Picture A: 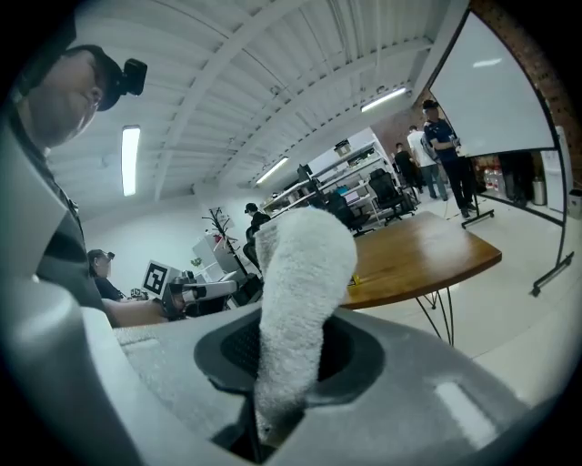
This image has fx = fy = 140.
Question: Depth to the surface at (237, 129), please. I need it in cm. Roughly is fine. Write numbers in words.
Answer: One hundred ninety-nine centimetres

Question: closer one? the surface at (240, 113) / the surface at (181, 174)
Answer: The surface at (240, 113)

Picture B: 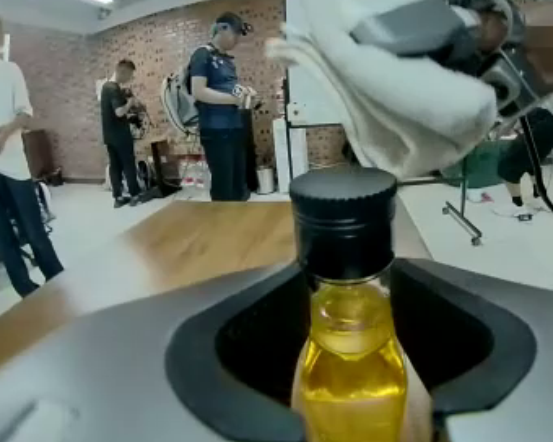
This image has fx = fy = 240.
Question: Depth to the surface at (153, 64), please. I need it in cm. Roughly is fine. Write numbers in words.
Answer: Two hundred ninety centimetres

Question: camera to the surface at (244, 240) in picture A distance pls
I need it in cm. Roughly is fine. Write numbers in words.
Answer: Three hundred twenty-seven centimetres

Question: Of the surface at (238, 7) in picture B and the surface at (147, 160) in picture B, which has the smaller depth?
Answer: The surface at (238, 7) in picture B

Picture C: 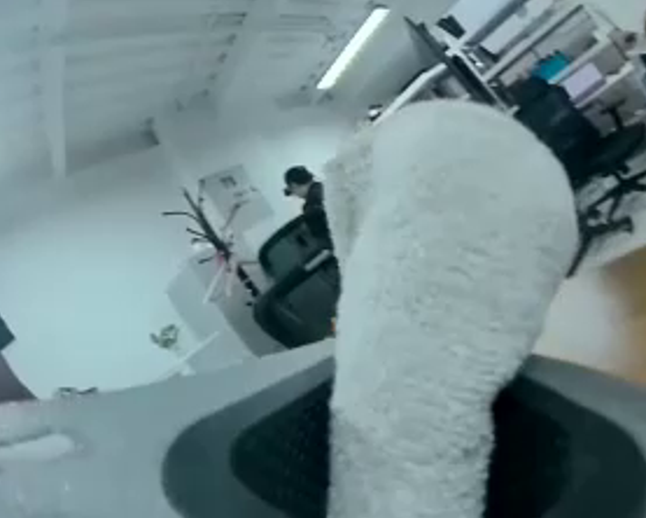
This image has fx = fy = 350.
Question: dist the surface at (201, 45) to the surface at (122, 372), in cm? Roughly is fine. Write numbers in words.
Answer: Two hundred forty-five centimetres

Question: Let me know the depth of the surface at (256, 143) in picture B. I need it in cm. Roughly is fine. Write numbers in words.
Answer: Three hundred two centimetres

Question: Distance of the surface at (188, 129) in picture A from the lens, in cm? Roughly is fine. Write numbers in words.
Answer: One hundred forty-two centimetres

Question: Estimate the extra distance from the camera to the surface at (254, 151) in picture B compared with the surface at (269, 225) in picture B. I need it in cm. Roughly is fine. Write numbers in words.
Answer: Two hundred fifty centimetres

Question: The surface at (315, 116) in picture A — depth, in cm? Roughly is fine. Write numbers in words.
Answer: Two hundred fifty-two centimetres

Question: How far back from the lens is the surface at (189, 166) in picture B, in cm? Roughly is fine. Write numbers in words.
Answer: Two hundred ninety-five centimetres

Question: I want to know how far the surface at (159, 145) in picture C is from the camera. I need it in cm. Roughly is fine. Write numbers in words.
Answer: Three hundred eight centimetres

